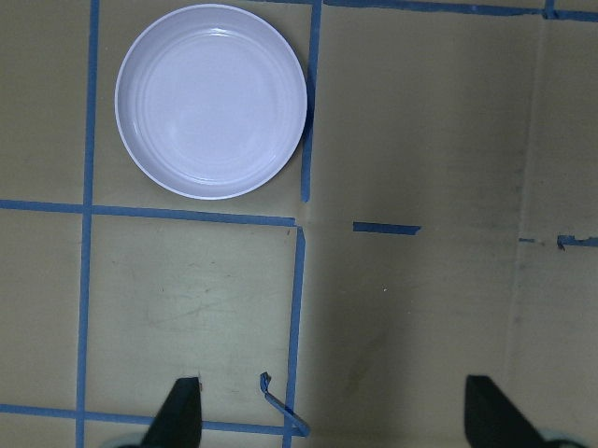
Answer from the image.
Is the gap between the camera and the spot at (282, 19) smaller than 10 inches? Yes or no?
no

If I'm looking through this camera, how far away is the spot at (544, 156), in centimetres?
around 46.9 centimetres

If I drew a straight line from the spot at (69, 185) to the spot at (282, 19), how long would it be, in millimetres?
around 298 millimetres

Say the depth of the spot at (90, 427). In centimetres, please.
around 50.4 centimetres

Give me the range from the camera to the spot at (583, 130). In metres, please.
around 0.466 metres

